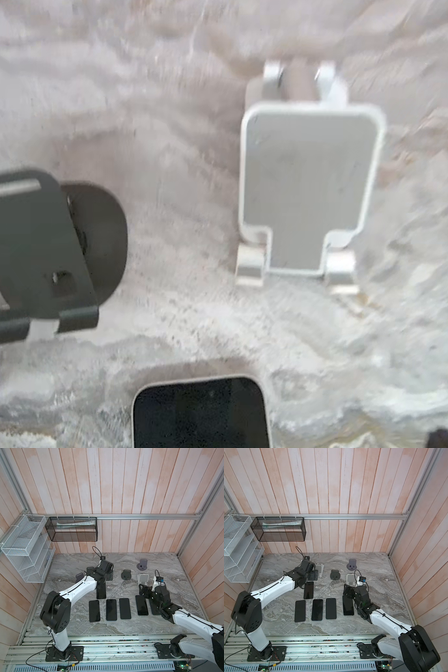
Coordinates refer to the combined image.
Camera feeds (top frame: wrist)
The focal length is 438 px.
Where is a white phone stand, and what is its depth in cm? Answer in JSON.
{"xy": [303, 192], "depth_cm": 22.4}
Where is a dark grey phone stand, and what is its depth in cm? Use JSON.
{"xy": [25, 244], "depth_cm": 21.0}
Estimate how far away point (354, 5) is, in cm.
32.0
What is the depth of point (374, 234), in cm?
26.2
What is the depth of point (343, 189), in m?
0.221
